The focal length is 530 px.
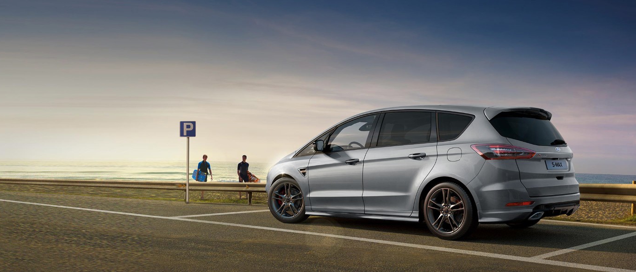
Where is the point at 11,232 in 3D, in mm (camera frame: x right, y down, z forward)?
(-4135, 1304, 7201)

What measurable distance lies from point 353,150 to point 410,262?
2720 millimetres

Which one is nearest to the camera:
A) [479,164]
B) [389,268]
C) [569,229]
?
[389,268]

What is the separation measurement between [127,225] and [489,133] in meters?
5.49

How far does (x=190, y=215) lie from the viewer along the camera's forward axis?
9.74m

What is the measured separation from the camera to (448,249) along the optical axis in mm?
6067

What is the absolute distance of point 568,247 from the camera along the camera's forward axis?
6.31 meters

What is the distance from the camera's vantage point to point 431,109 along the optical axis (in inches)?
284

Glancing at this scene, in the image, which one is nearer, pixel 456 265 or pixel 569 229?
pixel 456 265

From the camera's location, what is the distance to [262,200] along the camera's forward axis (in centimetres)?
1596

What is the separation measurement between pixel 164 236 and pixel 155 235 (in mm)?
128

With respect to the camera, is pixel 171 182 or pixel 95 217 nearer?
pixel 95 217

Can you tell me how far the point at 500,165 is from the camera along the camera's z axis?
6238mm

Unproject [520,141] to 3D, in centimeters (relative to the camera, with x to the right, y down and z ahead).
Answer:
(247, 7, 643)

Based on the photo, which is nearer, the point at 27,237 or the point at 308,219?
the point at 27,237

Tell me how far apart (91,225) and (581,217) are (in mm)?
14953

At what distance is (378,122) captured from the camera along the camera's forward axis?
7.73m

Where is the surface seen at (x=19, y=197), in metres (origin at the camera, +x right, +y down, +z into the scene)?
(-7.49, 1.55, 13.40)

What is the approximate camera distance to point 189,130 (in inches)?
553

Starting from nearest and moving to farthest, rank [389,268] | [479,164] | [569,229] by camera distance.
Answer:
[389,268] → [479,164] → [569,229]

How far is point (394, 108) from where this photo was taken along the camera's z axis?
7.68m

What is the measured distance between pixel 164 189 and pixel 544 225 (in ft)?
36.6

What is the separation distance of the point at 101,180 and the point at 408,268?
1694 cm
